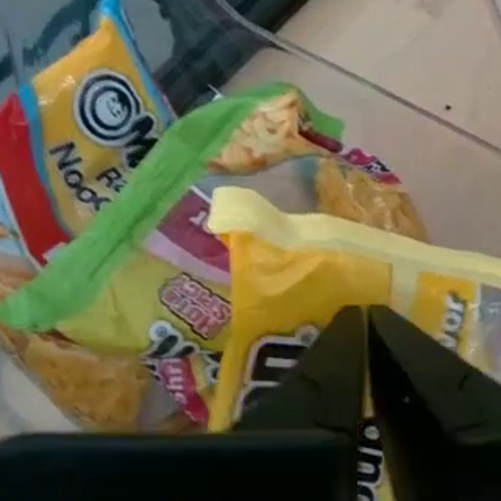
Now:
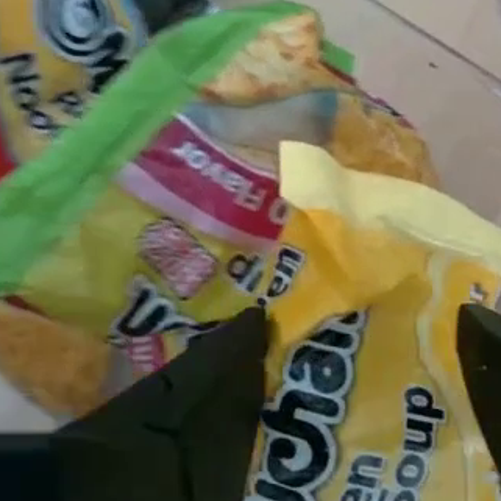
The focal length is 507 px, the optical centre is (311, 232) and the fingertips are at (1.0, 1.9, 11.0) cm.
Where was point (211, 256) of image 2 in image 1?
[227, 303]
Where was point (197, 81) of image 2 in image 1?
[206, 157]
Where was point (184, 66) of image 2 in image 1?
[196, 145]
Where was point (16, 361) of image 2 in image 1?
[66, 394]
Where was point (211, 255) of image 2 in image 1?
[227, 301]
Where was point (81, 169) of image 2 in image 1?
[116, 236]
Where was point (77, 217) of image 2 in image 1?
[112, 275]
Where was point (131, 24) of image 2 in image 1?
[158, 109]
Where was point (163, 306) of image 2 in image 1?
[190, 347]
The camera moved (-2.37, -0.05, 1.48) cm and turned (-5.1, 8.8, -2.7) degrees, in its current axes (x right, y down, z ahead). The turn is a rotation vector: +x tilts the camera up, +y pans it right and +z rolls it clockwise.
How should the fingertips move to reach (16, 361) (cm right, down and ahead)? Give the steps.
In image 1: (66, 394)
Lens distortion: small
Corrected for the turn = (66, 394) rotated by (5.1, -8.8, 2.7) degrees = (-38, 344)
Parallax in x = -38 - 16 = -54 px
Pixels from centre = -38 - 311 = -349 px
Depth = (focal length * move right - pixels from centre * move ahead) / parallax = (507 * (-2.37) - (-349) * 1.48) / (-54) = (-1201.59 - (-516.52)) / (-54) = -685.07 / (-54) = 12.7 cm
Right of the camera = (x - centre x) * depth / focal length = (16 - 311) * 12.7 / 507 = -7.4 cm
Down from the camera = (y - centre y) * depth / focal length = (361 - 232) * 12.7 / 507 = 3.2 cm
Offset = (right, down, depth) - fingertips = (-7.4, 3.2, 12.7) - (1.0, 1.9, 11.0) = (-8.4, 1.3, 1.7) cm
Between the fingers? no
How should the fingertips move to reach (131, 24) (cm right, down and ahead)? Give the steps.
In image 1: (158, 109)
Lens distortion: small
Corrected for the turn = (158, 109) rotated by (5.1, -8.8, 2.7) degrees = (70, 41)
Parallax in x = 70 - 131 = -61 px
Pixels from centre = 70 - 311 = -241 px
Depth = (focal length * move right - pixels from centre * move ahead) / parallax = (507 * (-2.37) - (-241) * 1.48) / (-61) = (-1201.59 - (-356.68)) / (-61) = -844.91 / (-61) = 13.9 cm
Right of the camera = (x - centre x) * depth / focal length = (131 - 311) * 13.9 / 507 = -4.9 cm
Down from the camera = (y - centre y) * depth / focal length = (24 - 232) * 13.9 / 507 = -5.7 cm
Offset = (right, down, depth) - fingertips = (-4.9, -5.7, 13.9) - (1.0, 1.9, 11.0) = (-5.9, -7.6, 2.9) cm
Between the fingers? no
